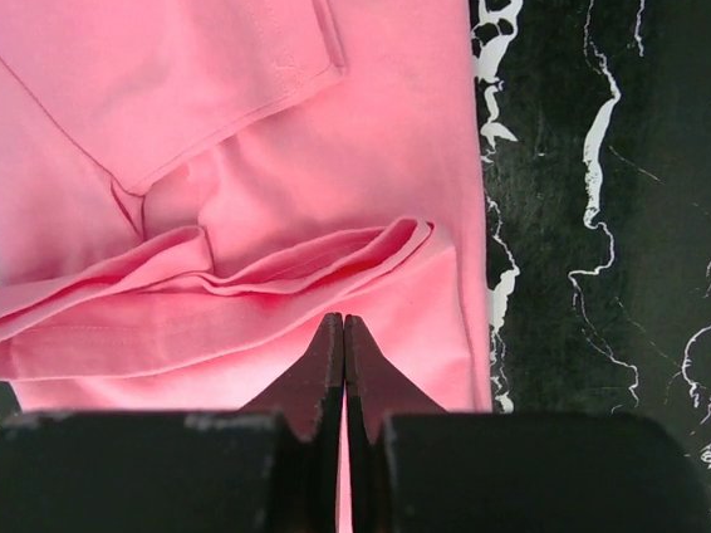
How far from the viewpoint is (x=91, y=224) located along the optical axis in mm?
209

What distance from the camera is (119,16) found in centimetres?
17.9

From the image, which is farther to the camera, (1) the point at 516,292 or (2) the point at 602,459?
(1) the point at 516,292

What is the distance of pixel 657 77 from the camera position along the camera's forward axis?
17.3cm

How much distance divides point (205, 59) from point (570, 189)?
0.15 metres

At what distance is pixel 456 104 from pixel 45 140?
6.51 inches

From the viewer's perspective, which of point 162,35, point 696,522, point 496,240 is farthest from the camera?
point 496,240

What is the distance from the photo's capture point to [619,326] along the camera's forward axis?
20.8 cm

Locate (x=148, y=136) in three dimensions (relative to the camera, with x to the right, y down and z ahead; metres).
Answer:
(-0.081, -0.051, 0.191)

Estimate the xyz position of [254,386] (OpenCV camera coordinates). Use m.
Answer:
(-0.045, 0.053, 0.219)

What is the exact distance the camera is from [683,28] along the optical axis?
16.6 centimetres

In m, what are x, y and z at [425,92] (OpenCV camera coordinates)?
(0.026, -0.064, 0.180)

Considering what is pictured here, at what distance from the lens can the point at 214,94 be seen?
181 millimetres

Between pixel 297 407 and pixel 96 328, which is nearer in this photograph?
pixel 297 407

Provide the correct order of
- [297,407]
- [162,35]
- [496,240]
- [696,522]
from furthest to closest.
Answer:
[496,240]
[162,35]
[297,407]
[696,522]

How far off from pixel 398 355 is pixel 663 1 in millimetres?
159

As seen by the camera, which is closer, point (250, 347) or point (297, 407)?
point (297, 407)

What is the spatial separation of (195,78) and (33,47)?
0.07 metres

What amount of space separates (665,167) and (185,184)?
187 mm

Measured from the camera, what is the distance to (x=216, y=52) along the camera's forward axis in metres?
0.18

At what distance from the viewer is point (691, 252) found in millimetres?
193

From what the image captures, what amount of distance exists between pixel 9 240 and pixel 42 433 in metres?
0.22

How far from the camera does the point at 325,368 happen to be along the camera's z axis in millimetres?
100
